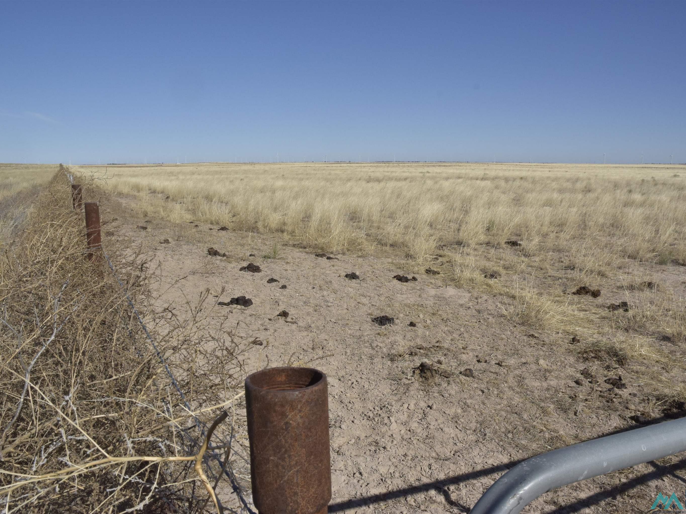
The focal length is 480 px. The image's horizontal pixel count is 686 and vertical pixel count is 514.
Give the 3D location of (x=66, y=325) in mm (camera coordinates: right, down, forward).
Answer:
(-1337, 332, 2353)

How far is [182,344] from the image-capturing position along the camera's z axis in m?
2.51

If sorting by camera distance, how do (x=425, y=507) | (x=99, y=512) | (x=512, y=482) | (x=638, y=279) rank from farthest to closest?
1. (x=638, y=279)
2. (x=425, y=507)
3. (x=99, y=512)
4. (x=512, y=482)

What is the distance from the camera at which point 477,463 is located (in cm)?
274

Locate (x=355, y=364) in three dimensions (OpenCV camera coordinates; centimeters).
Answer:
(11, 90, 405)

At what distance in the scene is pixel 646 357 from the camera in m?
4.22

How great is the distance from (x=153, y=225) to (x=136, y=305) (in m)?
8.89

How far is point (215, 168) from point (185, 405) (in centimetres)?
7769

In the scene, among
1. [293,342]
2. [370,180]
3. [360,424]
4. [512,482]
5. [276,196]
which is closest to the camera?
[512,482]

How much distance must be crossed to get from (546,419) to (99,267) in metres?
3.66

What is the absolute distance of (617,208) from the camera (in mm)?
14282

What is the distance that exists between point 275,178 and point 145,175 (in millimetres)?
18849

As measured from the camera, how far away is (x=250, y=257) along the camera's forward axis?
8228mm

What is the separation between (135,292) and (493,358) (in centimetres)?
292

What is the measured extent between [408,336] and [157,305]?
2.48 m

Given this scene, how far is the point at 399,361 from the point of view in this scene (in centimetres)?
410

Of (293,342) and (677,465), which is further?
(293,342)

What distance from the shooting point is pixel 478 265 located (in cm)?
758

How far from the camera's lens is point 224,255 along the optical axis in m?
8.19

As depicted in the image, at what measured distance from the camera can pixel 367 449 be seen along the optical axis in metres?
2.87

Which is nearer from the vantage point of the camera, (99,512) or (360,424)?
(99,512)

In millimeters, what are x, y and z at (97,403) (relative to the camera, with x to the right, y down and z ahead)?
(-929, 555, 1840)
